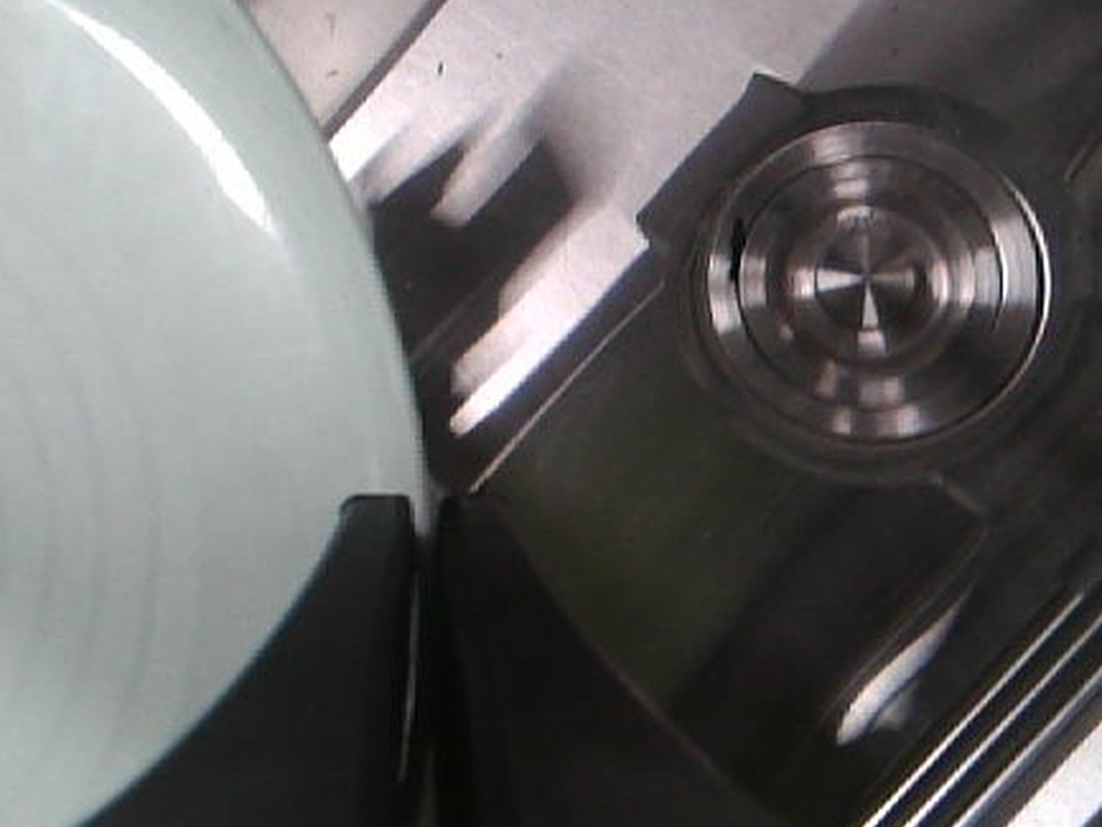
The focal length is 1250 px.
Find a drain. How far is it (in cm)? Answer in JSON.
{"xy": [869, 281], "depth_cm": 44.1}
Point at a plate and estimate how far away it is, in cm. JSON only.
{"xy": [8, 357], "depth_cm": 17.0}
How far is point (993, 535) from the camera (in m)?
0.414
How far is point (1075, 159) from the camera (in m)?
0.426
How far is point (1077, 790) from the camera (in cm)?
36.7
